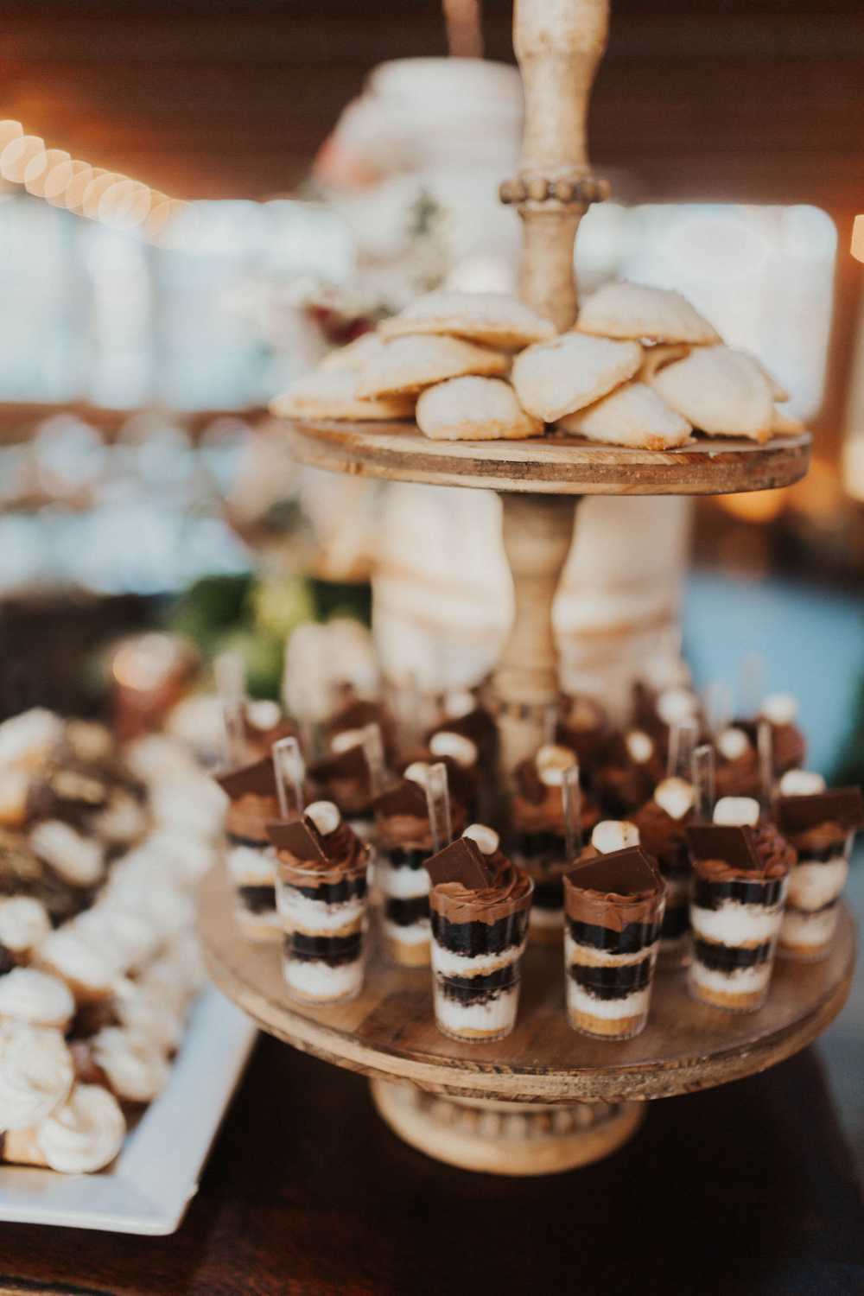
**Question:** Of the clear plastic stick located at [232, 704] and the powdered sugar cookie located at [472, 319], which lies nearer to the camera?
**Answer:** the powdered sugar cookie

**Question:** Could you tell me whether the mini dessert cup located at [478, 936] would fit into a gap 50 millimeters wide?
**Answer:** yep

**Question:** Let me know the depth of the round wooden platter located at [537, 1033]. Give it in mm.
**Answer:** about 735 millimeters

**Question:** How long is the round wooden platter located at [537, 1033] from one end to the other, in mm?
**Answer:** about 264 millimeters

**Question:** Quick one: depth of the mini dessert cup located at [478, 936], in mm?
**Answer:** about 711 millimeters

